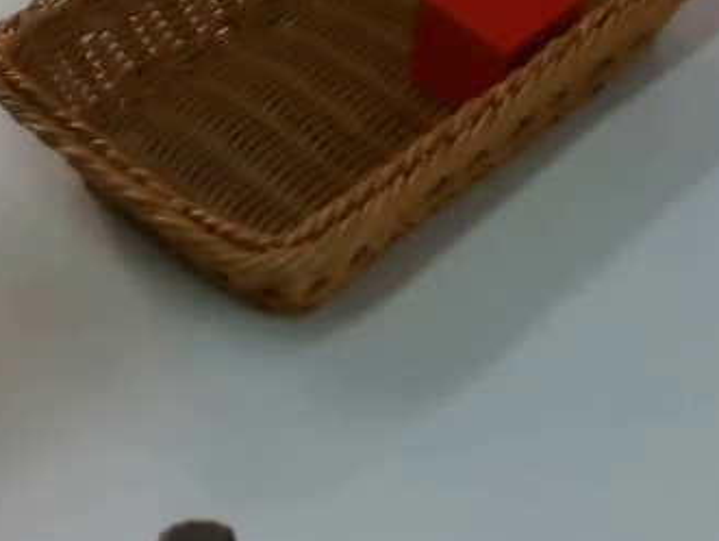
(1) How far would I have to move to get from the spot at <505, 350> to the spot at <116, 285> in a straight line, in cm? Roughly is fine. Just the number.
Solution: 15
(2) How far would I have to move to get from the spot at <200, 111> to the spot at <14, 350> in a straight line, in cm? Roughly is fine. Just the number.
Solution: 14
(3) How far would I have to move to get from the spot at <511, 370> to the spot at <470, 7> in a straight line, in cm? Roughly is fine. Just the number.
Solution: 15
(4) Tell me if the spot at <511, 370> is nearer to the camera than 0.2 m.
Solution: Nope
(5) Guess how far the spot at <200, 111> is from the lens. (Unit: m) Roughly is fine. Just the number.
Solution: 0.56
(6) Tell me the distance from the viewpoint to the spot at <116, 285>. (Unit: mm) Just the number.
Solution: 510
